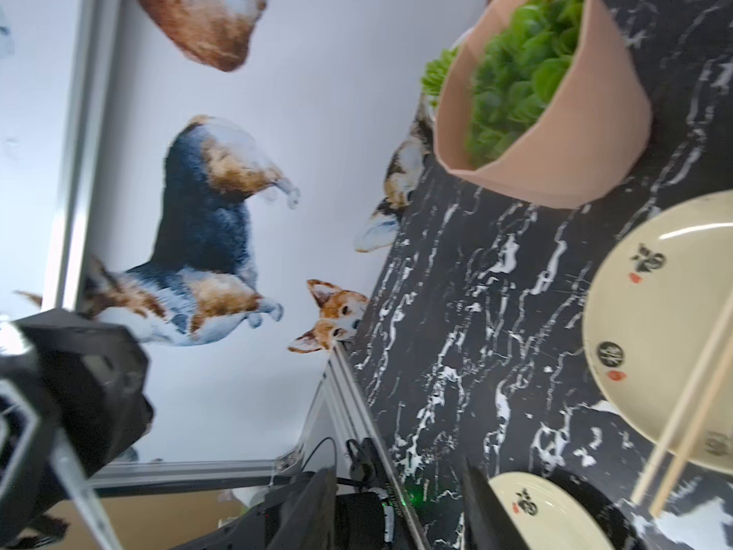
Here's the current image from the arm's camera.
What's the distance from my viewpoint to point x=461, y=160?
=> 288 mm
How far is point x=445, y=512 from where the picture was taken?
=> 350 mm
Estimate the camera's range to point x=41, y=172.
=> 438 mm
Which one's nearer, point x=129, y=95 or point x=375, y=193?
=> point x=129, y=95
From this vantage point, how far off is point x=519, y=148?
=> 206 mm
